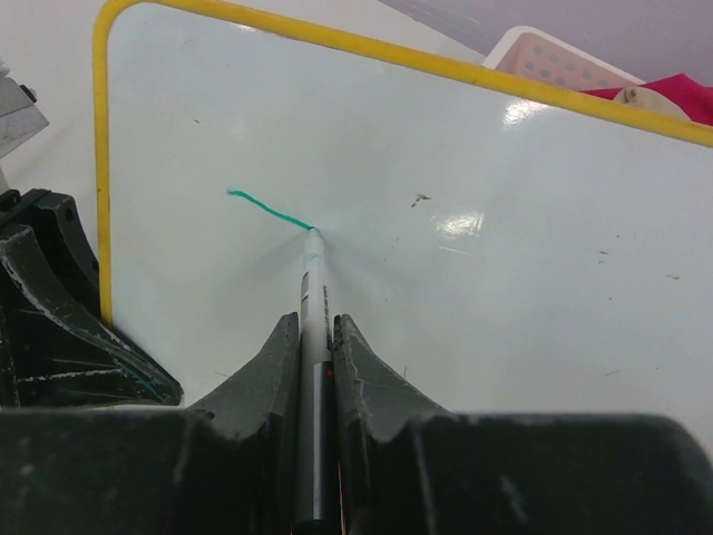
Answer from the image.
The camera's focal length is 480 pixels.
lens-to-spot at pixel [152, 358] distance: 0.26 m
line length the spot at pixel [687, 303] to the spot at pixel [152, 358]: 0.24 m
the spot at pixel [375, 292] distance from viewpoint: 0.20 m
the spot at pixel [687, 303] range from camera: 0.16 m
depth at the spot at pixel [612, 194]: 0.16 m
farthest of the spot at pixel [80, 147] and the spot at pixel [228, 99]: the spot at pixel [80, 147]
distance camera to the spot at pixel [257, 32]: 0.17 m
